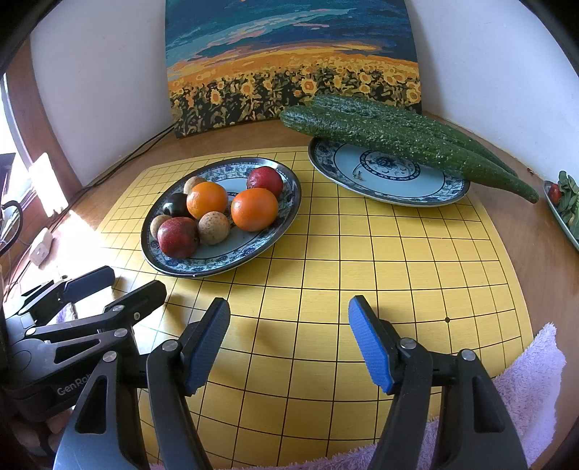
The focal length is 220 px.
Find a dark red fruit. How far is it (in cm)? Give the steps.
Location: (265, 182)
Opposite edges: (249, 174), (283, 186)
Size in pixels = √((283 - 249)² + (186 - 174)²) = 36 px
Physical size ≈ 2.9 cm
Depth = focal length × physical size / size in pixels = 220 × 2.9 / 36 = 17.7 cm
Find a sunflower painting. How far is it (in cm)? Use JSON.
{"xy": [293, 65], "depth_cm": 29.9}
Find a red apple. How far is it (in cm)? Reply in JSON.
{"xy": [178, 237], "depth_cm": 14.0}
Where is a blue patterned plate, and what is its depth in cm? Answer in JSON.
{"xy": [282, 224], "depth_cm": 15.5}
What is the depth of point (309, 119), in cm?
20.7
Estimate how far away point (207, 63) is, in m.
0.296
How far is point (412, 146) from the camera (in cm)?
16.5
